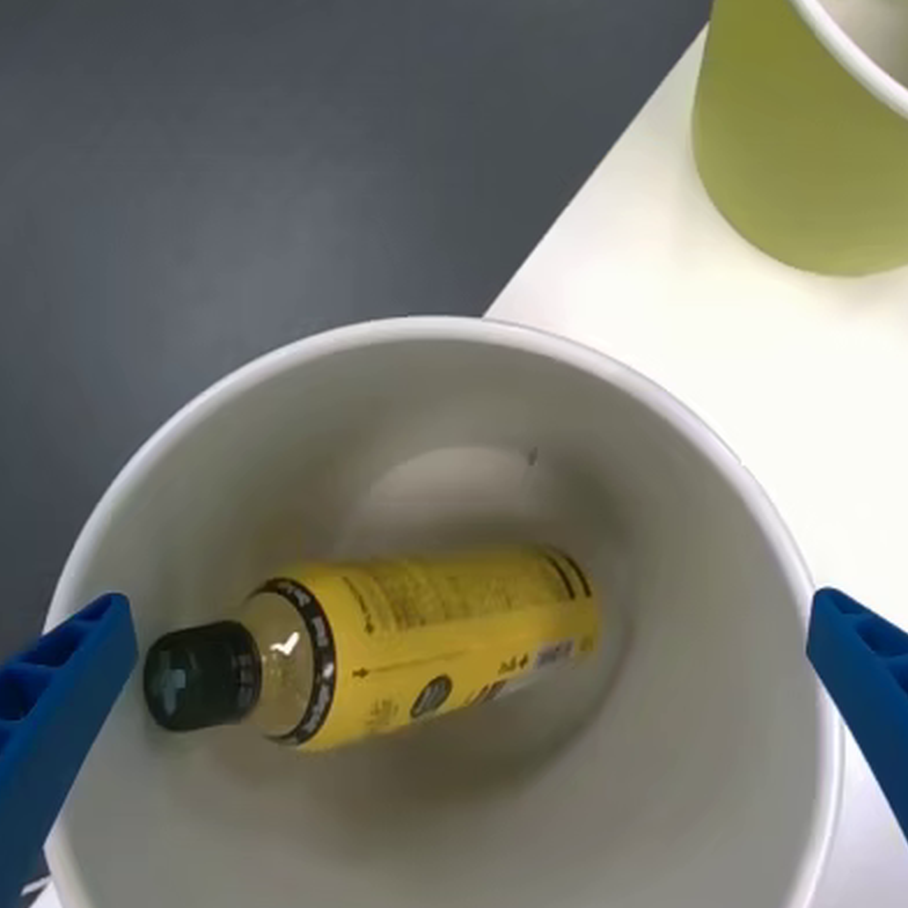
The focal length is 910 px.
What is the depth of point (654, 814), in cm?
31.3
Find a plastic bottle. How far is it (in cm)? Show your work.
Pixel: (401, 645)
Endpoints: (348, 565), (391, 733)
Size in pixels = √((391 - 348)² + (733 - 565)²) = 173 px
Real size ≈ 6.1 cm
Depth = focal length × real size / size in pixels = 910 × 6.1 / 173 = 32.1 cm
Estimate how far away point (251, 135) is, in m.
1.26
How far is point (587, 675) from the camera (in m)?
0.44
